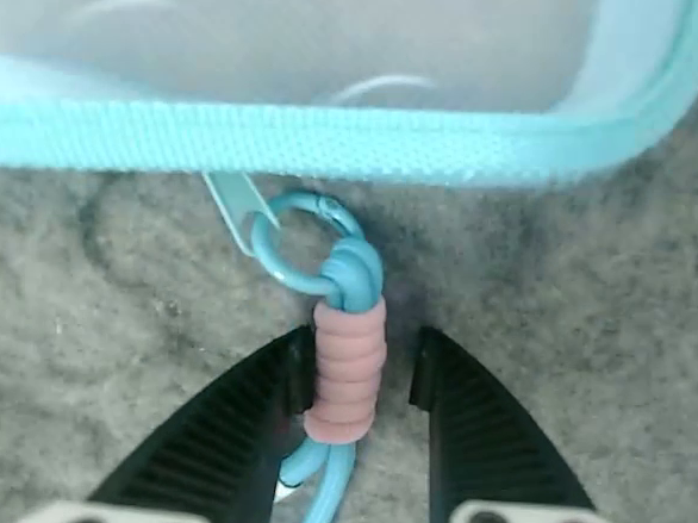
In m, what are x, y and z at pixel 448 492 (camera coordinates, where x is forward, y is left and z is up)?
(0.083, -0.015, -0.036)

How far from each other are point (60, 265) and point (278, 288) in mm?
47

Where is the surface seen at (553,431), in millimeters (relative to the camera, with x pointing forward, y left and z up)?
(129, -49, -41)

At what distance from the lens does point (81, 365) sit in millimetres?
124

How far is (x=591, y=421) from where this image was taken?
0.419 ft

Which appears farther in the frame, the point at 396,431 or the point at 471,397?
the point at 396,431

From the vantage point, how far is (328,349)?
0.361ft

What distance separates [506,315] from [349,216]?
0.138 feet

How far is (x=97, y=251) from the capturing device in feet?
0.381

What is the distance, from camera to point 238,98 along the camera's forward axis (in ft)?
0.349

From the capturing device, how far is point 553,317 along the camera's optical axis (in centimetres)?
12.0

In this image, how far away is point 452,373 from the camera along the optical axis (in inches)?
4.24

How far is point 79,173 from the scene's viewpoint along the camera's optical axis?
0.365ft

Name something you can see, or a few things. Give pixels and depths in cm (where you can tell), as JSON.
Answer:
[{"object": "pink bead", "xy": [347, 375], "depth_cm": 11.1}, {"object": "ring", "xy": [304, 248]}]

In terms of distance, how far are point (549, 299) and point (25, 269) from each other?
11.4cm

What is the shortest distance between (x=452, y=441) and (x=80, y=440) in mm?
91
